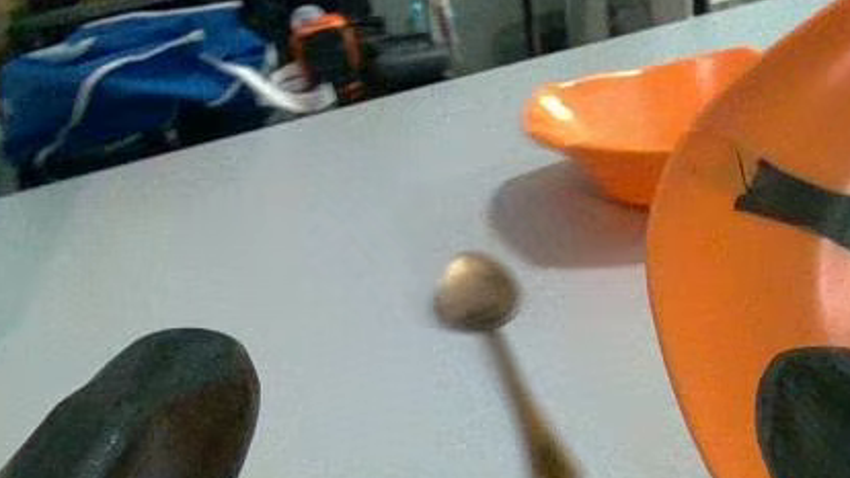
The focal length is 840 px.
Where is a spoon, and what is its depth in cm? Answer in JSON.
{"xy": [477, 300], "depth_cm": 41.0}
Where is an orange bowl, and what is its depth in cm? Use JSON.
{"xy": [619, 122], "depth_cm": 55.3}
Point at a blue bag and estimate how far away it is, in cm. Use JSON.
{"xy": [89, 95], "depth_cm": 86.0}
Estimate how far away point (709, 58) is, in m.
0.560
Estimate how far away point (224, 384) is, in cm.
9.3
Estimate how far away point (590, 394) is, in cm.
32.9
